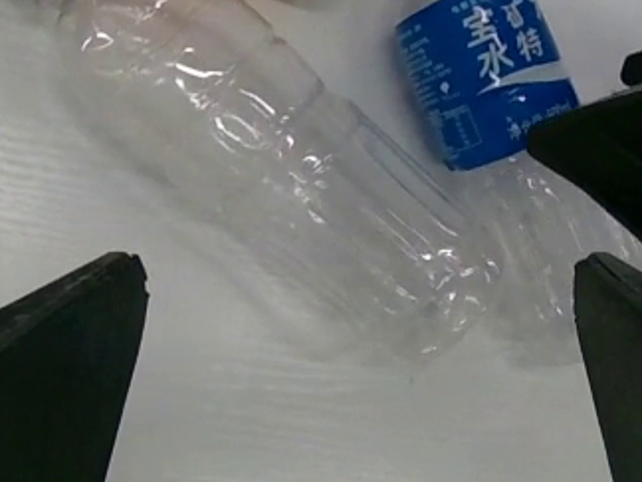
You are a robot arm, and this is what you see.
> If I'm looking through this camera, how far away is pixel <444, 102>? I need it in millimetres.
304mm
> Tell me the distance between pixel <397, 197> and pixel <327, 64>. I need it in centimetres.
6.9cm
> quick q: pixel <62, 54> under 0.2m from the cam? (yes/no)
no
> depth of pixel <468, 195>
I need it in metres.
0.353m
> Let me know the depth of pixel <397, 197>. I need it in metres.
0.307m
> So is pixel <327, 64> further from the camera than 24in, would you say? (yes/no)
no
